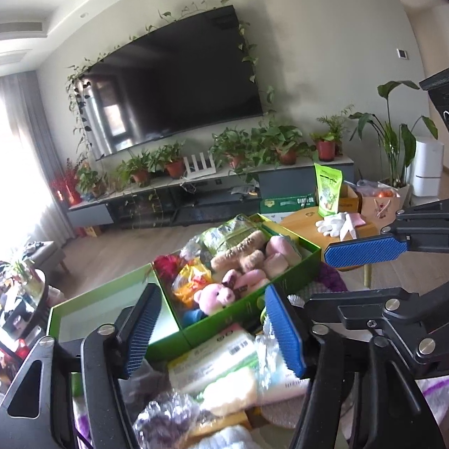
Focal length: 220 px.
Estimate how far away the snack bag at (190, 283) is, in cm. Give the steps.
True span ≈ 7.4 cm
Edge pixels: (178, 299), (204, 266)
Span in the image = √((204 − 178)² + (299 − 266)²) = 42 px
Distance = focal length × true span ÷ span in the image = 220 × 7.4 ÷ 42 = 38.8 cm
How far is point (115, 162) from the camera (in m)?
1.86
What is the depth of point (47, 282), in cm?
85.1
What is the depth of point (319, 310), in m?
0.10
